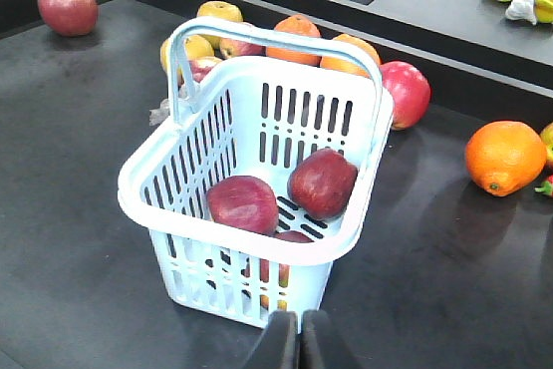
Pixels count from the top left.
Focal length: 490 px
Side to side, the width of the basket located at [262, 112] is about 19.9 centimetres.
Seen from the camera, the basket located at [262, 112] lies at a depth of 60.6 centimetres.
